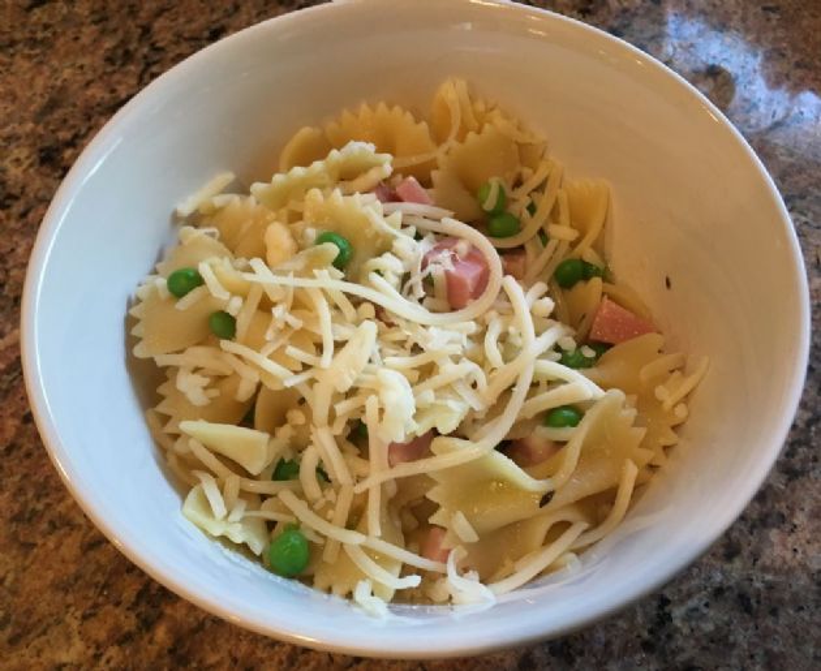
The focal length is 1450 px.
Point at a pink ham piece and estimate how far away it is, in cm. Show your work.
Location: (460, 272)
Edge pixels: (442, 240), (476, 297)
Apparent size = √((476 − 442)² + (297 − 240)²) = 66 px
Physical size ≈ 1.6 cm
Distance = focal length × physical size / apparent size = 1450 × 1.6 / 66 = 35.2 cm
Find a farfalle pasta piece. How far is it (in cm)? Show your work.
Location: (327, 175)
Edge pixels: (254, 196), (391, 157)
Apparent size = √((391 − 254)² + (196 − 157)²) = 142 px
Physical size ≈ 3.5 cm
Distance = focal length × physical size / apparent size = 1450 × 3.5 / 142 = 35.7 cm
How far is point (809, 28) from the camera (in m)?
0.418
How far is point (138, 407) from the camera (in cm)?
33.1
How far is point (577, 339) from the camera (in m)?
0.353
